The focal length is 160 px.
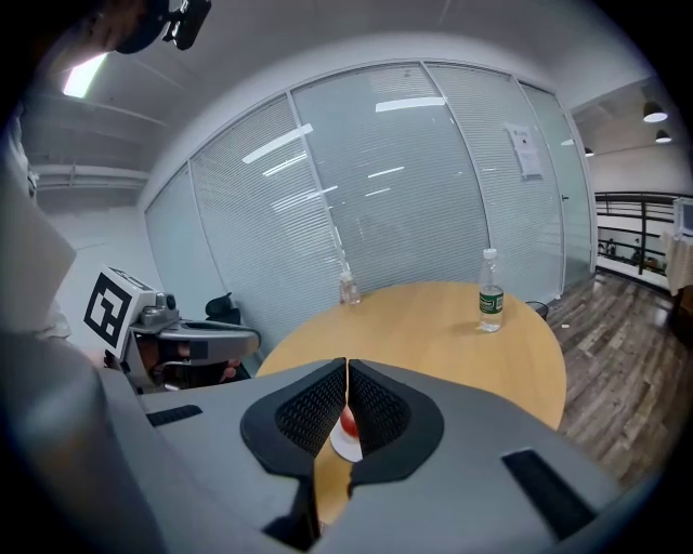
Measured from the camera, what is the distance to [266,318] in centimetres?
122.5

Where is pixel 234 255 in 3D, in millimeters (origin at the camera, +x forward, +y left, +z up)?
(1117, 879, 172)

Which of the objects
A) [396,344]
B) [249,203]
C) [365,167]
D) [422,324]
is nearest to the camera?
[396,344]

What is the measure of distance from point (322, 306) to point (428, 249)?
831mm

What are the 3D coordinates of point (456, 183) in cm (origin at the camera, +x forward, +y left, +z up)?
(88.3, -72.3, 63.1)

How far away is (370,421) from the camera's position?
0.228 ft

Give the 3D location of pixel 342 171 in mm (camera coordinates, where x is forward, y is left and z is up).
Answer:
(931, 32, 677)

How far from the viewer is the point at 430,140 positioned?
82.8cm

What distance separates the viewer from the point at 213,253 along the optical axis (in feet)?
3.701

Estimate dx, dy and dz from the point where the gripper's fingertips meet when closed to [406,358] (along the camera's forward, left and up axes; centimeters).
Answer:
(28.9, -16.3, -16.2)

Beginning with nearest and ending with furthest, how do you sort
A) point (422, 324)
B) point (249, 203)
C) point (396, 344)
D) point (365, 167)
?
point (396, 344), point (422, 324), point (365, 167), point (249, 203)

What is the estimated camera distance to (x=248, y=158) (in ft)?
3.061

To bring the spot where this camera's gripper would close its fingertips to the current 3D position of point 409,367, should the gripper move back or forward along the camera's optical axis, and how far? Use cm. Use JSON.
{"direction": "forward", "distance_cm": 25.7}

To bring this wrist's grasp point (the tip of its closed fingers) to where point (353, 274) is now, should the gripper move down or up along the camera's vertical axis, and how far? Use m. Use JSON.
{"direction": "up", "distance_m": 0.078}

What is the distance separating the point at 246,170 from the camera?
37.68 inches

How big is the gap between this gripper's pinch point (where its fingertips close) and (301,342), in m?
0.615

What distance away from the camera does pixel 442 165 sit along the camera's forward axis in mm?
863

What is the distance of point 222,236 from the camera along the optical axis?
3.569 feet

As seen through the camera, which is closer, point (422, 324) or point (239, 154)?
point (422, 324)

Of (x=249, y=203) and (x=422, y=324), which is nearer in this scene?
(x=422, y=324)

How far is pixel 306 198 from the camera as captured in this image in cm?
98.8

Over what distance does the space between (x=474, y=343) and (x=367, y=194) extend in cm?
94.8

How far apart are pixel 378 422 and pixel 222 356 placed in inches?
6.11

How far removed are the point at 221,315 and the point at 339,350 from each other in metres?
1.149

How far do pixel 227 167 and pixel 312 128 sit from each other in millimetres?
712

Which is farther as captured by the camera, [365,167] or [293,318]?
[293,318]

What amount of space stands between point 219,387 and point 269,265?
1.186 m
